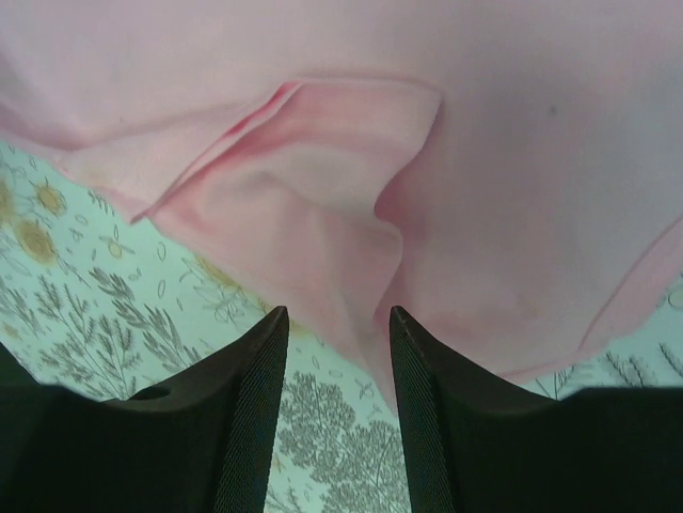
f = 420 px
The left/right gap between the gripper fingers and the pink cloth seen at [273, 130] measures 2.7cm left.
The floral cloth seen at [110, 309] lies roughly 18.4cm from the fingertips.
